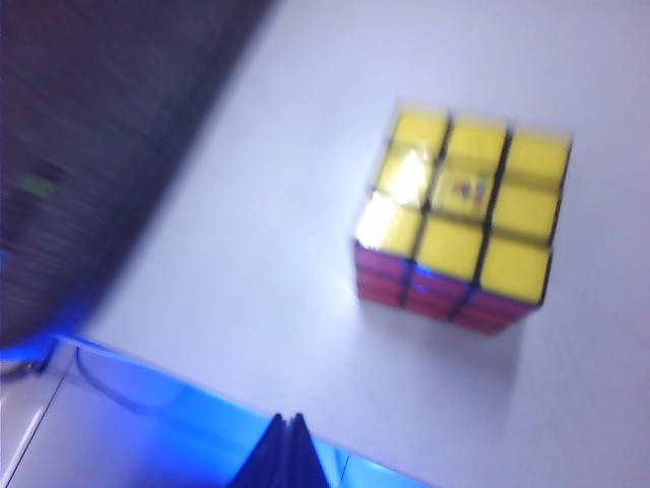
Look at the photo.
**Is the point at (x=305, y=125) less than 100 millimeters away from where the picture was taken?**
no

**Compute the depth of the point at (x=416, y=184) in camera coordinates.**
Depth: 135 millimeters.

**Tell me if the point at (x=269, y=465) is beyond 100 millimeters from the camera.**
no

**Which has the larger distance to the camera, the point at (x=439, y=108) or the point at (x=18, y=228)?**
The point at (x=439, y=108) is more distant.

**Camera-to-point at (x=206, y=333) range?**
That's 196 millimeters.

**Compute the depth of the point at (x=336, y=260) in camera coordinates.**
203 millimeters.

